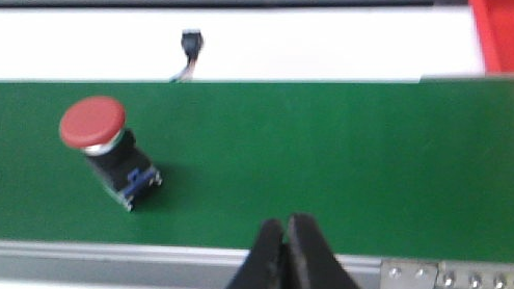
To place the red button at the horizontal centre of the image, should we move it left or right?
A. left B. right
B
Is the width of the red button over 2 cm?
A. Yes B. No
A
